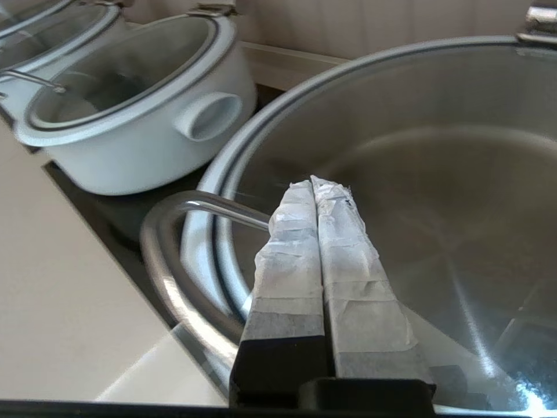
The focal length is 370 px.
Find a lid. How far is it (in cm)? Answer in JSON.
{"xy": [134, 74], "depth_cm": 60.7}
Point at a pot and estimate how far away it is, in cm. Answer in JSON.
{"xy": [152, 108], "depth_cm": 42.1}
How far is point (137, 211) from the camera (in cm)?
48.8
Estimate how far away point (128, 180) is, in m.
0.490
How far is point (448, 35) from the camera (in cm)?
41.3
